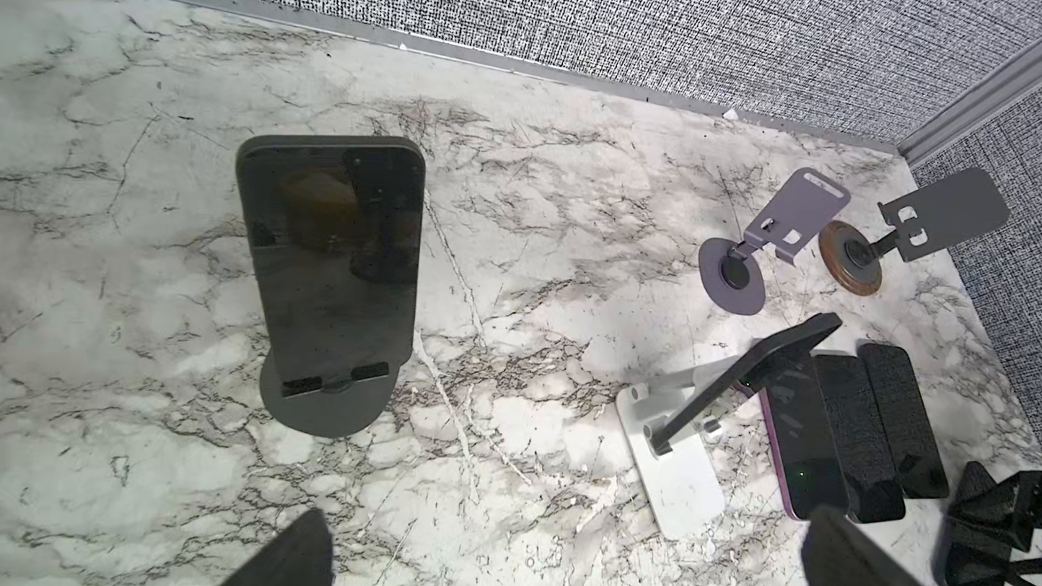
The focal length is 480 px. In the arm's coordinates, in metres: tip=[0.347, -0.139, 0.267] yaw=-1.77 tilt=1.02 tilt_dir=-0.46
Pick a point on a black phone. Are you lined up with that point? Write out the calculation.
Black phone: at (331, 193)
Where the gripper would land if it went straight down: (404, 547)
Error right in the picture ≈ -0.067 m
Error up in the picture ≈ 0.122 m
Picture right, in the arm's axes = (cos(yaw), sin(yaw)) = (cos(-1.77), sin(-1.77)) = (-0.198, -0.980)
Picture up, in the arm's axes = (-sin(yaw), cos(yaw)) = (0.980, -0.198)
Move = error right × picture right + error up × picture up = -0.067 × (-0.198, -0.980) + 0.122 × (0.980, -0.198) = (0.133, 0.042) m
Goal = tip + move = (0.347, -0.139) + (0.133, 0.042) = (0.480, -0.097) m
Distance to move = √(0.133² + 0.042²) = 0.139 m
Lined up (within 0.02 m)? 0.139 ≥ 0.02, so no
